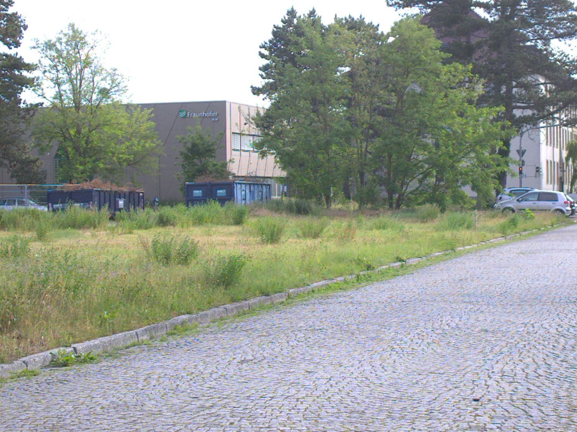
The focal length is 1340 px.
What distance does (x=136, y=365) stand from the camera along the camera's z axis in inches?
499

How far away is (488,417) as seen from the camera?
9.33 meters

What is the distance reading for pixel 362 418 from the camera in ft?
30.4

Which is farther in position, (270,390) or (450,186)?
(450,186)

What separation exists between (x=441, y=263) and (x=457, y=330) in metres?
14.8

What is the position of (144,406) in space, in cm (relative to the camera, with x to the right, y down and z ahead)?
(-106, 139, 987)

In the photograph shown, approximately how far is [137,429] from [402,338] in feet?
18.6

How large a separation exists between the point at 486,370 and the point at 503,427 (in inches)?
109

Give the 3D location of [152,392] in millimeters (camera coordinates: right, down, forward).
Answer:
(-1077, 1390, 10617)

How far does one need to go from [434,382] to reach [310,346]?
9.08 ft

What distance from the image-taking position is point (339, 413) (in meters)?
9.43

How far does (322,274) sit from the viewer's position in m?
23.4

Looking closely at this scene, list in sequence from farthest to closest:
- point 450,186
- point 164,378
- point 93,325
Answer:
point 450,186 → point 93,325 → point 164,378

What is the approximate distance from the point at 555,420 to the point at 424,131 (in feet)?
188

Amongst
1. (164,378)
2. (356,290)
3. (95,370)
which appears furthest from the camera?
(356,290)

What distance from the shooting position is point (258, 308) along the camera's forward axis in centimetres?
1856

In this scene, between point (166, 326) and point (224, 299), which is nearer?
point (166, 326)

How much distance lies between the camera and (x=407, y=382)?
10994 millimetres

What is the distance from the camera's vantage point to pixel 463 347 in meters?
13.3

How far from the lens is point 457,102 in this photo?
221 ft

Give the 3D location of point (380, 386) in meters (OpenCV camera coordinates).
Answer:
(0.73, 1.35, 10.66)

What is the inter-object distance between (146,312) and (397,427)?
7.43 m
